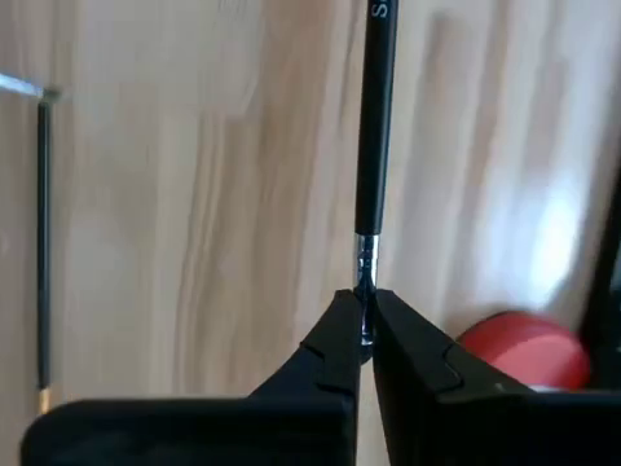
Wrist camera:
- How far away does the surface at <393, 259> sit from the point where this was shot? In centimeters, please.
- About 25.2 cm
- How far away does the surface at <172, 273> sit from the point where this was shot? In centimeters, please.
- About 20.9 cm
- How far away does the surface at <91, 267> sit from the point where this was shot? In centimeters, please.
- About 19.6 cm
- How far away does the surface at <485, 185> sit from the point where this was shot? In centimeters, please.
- About 26.5 cm
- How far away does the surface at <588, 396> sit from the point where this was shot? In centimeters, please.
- About 3.4 cm
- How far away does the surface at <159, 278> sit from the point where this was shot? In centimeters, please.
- About 20.8 cm
